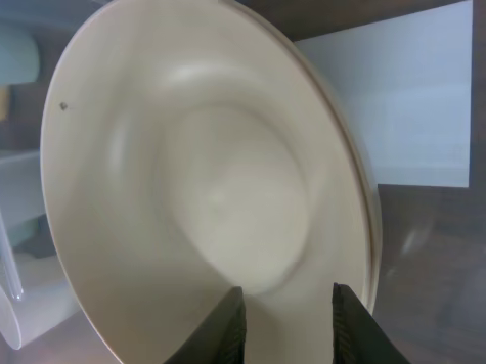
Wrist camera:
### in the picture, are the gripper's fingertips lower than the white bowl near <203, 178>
yes

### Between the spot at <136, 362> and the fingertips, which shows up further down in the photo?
the spot at <136, 362>

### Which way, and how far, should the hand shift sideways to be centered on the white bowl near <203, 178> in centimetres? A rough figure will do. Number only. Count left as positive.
+5

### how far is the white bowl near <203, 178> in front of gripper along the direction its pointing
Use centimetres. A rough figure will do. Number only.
12

